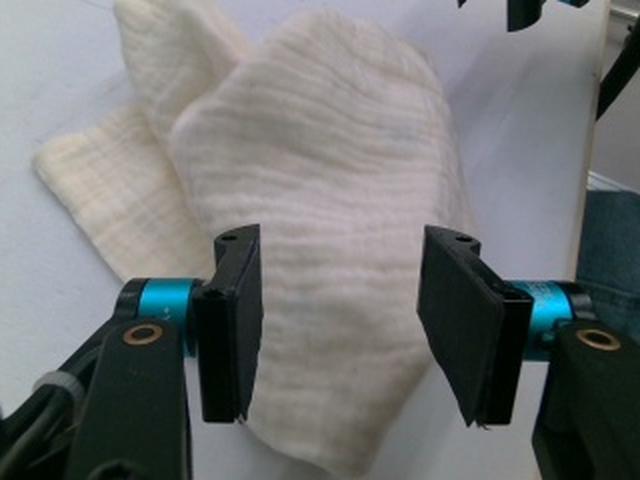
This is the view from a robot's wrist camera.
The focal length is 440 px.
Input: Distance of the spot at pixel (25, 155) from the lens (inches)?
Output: 8.4
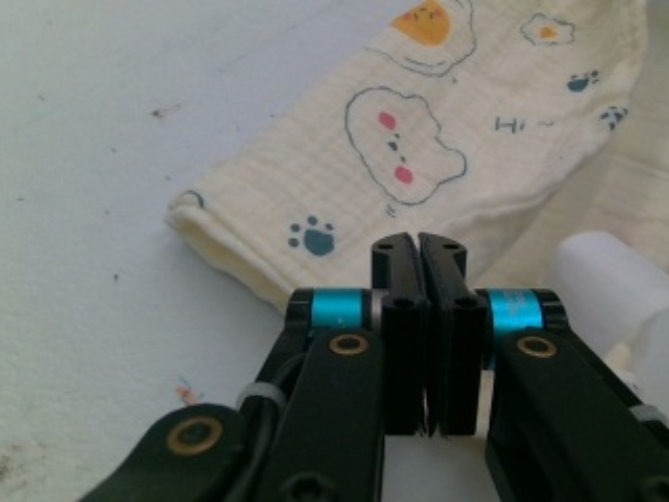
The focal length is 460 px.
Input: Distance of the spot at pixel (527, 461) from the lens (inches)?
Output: 2.6
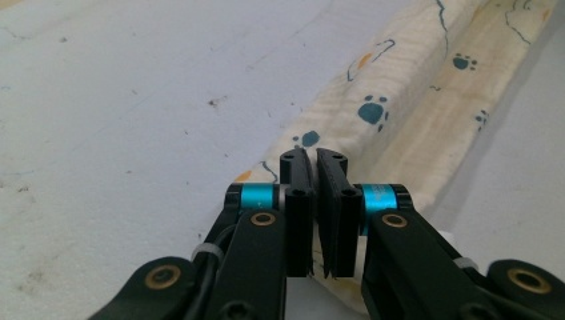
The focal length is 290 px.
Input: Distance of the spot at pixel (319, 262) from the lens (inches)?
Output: 4.2
